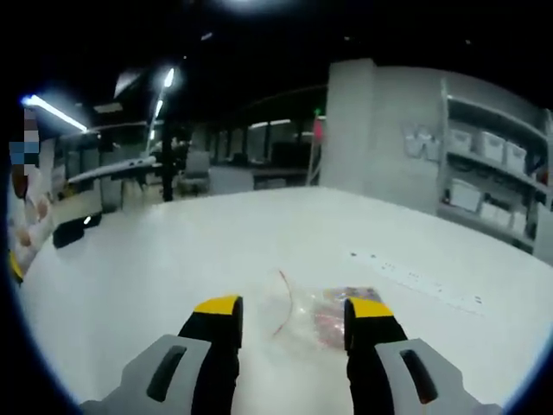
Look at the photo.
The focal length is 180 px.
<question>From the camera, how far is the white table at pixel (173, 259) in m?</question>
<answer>approx. 0.216 m</answer>
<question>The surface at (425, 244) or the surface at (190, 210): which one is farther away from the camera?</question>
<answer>the surface at (190, 210)</answer>
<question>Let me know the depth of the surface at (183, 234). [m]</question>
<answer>approx. 0.293 m</answer>
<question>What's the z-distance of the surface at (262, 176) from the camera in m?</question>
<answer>approx. 2.229 m</answer>
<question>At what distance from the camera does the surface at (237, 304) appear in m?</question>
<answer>approx. 0.091 m</answer>
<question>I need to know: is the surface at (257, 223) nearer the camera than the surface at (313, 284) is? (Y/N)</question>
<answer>N</answer>
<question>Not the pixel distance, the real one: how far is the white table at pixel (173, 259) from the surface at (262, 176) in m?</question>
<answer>approx. 2.086 m</answer>
